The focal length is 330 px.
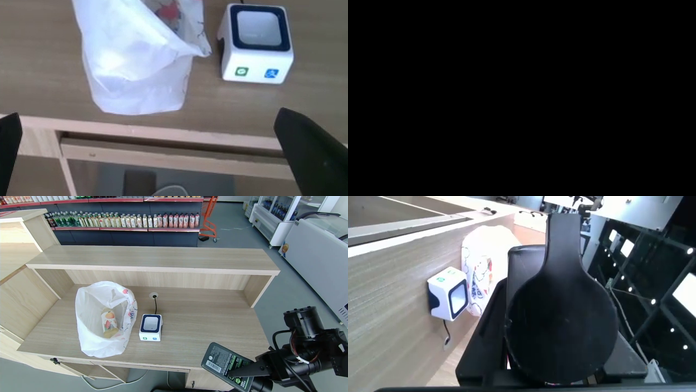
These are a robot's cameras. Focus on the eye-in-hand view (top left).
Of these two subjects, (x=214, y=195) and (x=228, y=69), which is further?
(x=214, y=195)

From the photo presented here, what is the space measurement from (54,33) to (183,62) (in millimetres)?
247

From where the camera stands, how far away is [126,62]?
396mm

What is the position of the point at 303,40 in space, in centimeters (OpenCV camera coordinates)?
(22.3, -9.7, 64.9)

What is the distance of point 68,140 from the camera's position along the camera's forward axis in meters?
0.55

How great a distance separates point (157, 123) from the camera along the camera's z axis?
48.2 centimetres

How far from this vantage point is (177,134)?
1.608 feet

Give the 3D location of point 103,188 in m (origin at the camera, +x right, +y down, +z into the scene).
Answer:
(-0.247, 0.319, 1.131)

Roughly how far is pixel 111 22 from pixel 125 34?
21 mm

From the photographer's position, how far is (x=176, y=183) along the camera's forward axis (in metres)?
1.19

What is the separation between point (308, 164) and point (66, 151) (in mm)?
511

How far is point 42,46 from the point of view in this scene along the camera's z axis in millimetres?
554

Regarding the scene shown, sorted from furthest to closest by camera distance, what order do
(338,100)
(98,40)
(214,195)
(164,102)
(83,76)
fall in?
1. (214,195)
2. (338,100)
3. (83,76)
4. (164,102)
5. (98,40)

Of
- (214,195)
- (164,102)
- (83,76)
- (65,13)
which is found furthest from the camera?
(214,195)

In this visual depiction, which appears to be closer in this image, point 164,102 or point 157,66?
point 157,66

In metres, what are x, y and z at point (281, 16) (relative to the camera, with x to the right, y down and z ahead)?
(0.162, -0.123, 0.571)

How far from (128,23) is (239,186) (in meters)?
0.91

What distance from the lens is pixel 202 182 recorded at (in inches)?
47.57

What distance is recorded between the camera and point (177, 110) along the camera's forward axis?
0.50 m

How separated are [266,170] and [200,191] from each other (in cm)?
61.5

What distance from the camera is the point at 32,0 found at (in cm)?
63.0

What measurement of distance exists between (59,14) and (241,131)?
386 millimetres

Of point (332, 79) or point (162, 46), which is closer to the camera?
point (162, 46)
